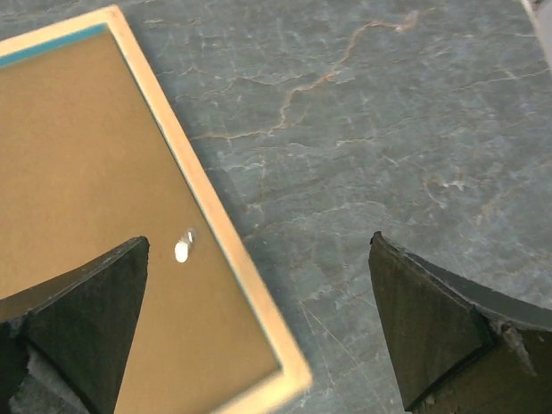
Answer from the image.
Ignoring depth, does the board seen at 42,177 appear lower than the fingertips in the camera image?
No.

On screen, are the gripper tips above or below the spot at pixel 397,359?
Above.

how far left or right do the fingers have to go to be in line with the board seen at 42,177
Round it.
Left by 6 in.

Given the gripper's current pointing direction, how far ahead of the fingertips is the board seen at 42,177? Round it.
About 4 in.

